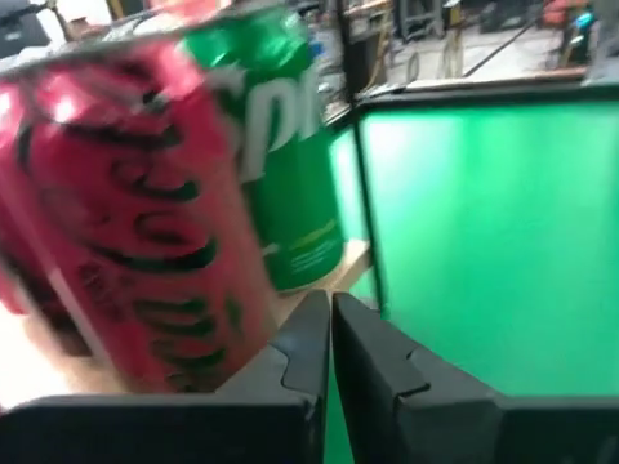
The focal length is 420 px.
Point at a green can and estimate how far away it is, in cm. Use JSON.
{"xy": [249, 49], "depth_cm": 14.7}
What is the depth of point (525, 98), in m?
0.507
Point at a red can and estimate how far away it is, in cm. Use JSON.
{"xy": [105, 150], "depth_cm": 9.9}
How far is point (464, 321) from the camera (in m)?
0.224
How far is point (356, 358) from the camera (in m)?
0.077
